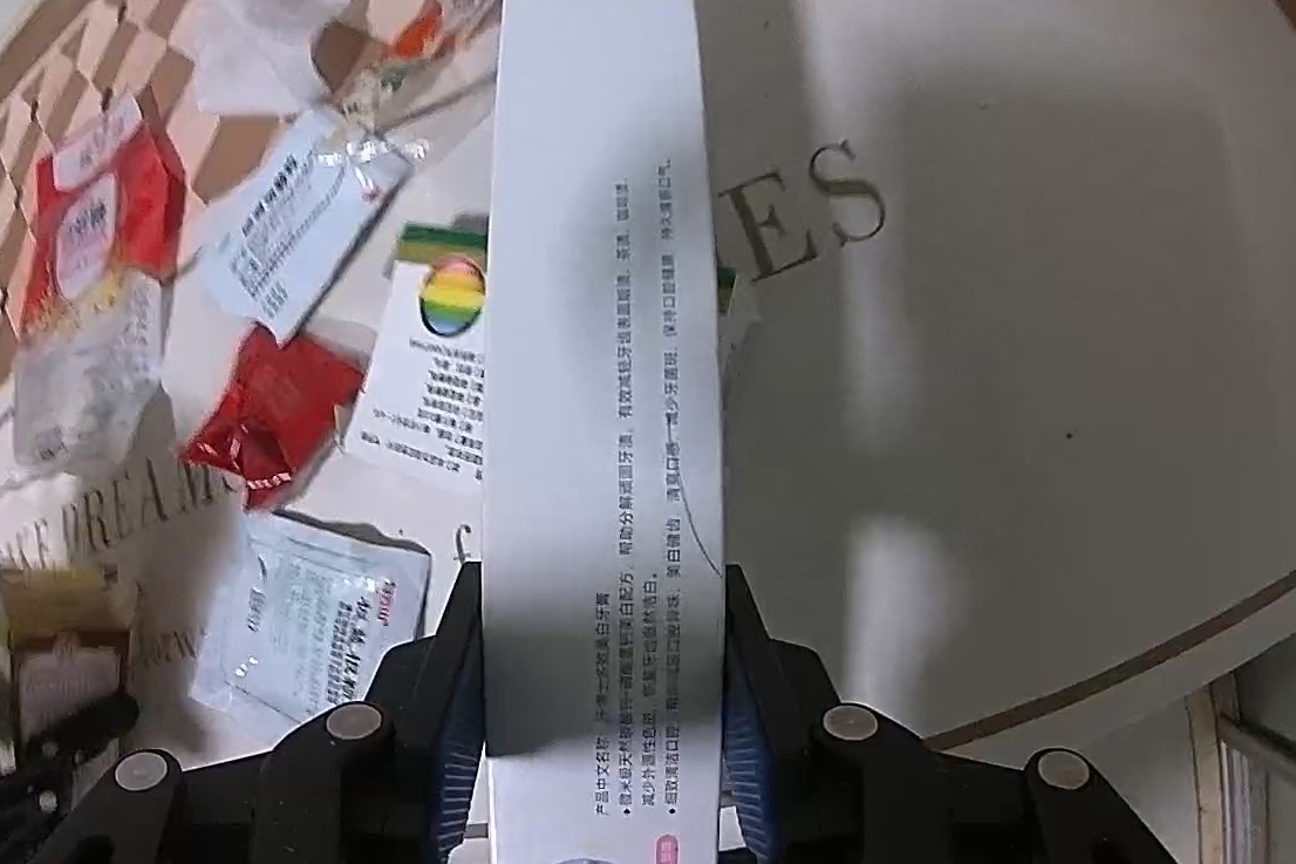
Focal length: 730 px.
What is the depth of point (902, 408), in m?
0.16
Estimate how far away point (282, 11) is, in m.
0.24
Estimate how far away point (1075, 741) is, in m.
0.13
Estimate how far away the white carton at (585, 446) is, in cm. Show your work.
Actual span ≈ 3.4 cm
Edges: (486, 446), (720, 446)
Apparent span = 720 − 486 = 234 px
Distance from the camera = focal length × actual span ÷ apparent span = 730 × 3.4 ÷ 234 = 10.6 cm
